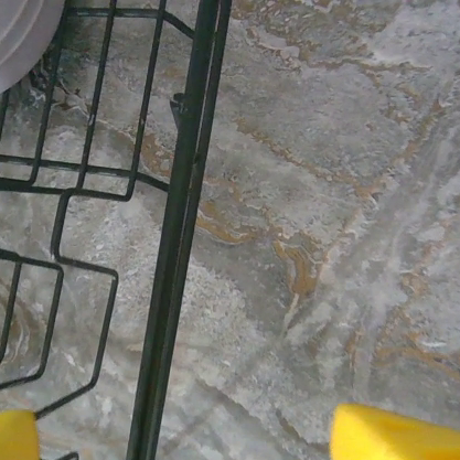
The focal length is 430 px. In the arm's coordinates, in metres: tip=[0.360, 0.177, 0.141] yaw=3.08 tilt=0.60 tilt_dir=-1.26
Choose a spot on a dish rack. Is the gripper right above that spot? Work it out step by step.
Dish rack: at (172, 264)
Where the gripper would land: (243, 362)
Offset right in the picture ≈ -0.004 m
Offset up in the picture ≈ 0.037 m
Picture right, in the arm's axes = (cos(yaw), sin(yaw)) = (cos(3.08), sin(3.08)) = (-0.998, 0.062)
Picture up, in the arm's axes = (-sin(yaw), cos(yaw)) = (-0.062, -0.998)
Move = offset right × picture right + offset up × picture up = -0.004 × (-0.998, 0.062) + 0.037 × (-0.062, -0.998) = (0.002, -0.037) m
Target = tip + move = (0.360, 0.177) + (0.002, -0.037) = (0.362, 0.140) m
Distance to move = √(0.002² + (-0.037)²) = 0.037 m
Lined up (within 0.02 m)? 0.037 ≥ 0.02, so no
